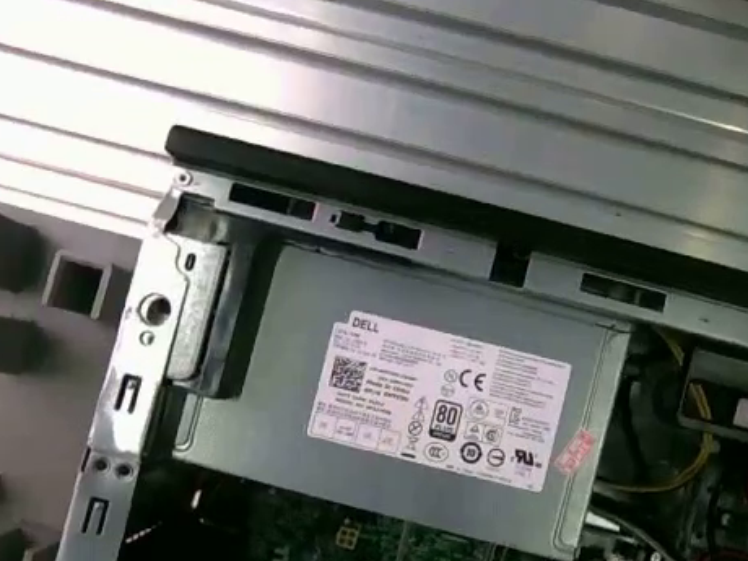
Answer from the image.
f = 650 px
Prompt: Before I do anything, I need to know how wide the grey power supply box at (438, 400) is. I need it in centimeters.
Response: 8.0 cm

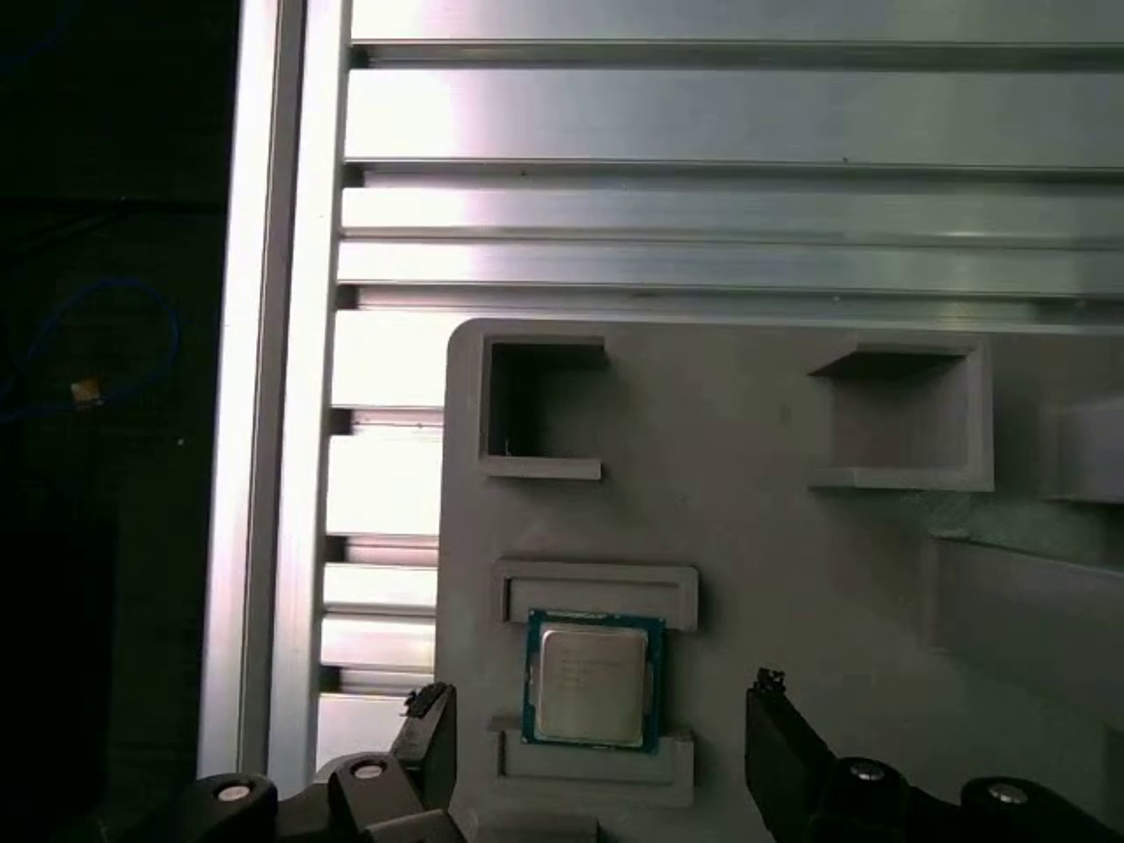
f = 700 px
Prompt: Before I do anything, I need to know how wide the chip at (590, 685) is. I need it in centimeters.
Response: 3.6 cm

